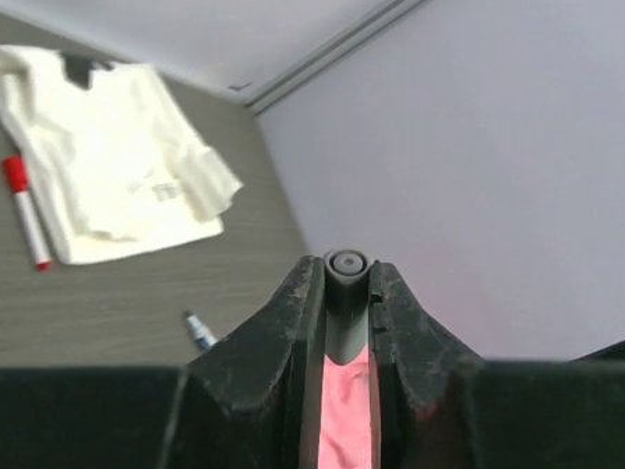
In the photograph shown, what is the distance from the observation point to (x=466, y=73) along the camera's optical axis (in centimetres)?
86.0

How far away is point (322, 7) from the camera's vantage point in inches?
34.06

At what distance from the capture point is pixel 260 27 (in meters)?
0.854

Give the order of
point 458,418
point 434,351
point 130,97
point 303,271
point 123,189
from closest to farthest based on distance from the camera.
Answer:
point 458,418, point 434,351, point 303,271, point 123,189, point 130,97

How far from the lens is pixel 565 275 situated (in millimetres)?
783

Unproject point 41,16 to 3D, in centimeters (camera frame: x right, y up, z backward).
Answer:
(-30.9, 24.9, -69.2)

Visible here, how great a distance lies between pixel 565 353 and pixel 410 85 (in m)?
0.442

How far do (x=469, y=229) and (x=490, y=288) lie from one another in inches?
3.44

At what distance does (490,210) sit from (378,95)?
252mm

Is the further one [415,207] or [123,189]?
[415,207]

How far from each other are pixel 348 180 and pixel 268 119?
188 millimetres

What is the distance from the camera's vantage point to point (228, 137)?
35.11 inches

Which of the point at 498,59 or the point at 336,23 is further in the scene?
the point at 336,23

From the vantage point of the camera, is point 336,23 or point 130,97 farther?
point 336,23

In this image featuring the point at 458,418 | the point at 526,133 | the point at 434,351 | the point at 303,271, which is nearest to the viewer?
the point at 458,418

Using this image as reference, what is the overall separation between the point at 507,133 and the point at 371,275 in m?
0.760

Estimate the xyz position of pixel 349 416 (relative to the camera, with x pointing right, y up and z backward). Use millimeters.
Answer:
(48, -229, -774)

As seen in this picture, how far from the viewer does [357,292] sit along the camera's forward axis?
0.138 meters

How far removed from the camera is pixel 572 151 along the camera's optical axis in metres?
0.784

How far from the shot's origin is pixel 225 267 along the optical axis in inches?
29.06

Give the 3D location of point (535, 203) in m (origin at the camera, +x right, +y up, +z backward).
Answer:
(0.306, 0.043, -0.806)

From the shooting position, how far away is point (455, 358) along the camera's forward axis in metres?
0.087

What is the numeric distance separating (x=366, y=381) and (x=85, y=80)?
1.724 ft
